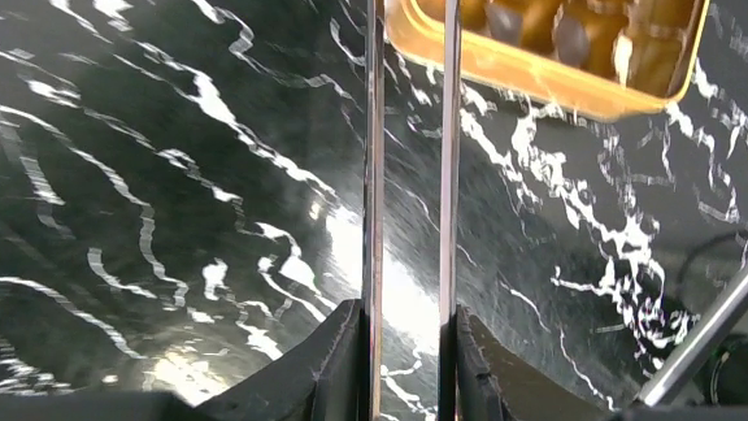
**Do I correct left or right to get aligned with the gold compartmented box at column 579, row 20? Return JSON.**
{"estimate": "right"}

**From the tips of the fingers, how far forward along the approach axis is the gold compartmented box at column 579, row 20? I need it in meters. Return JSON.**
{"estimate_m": 0.228}

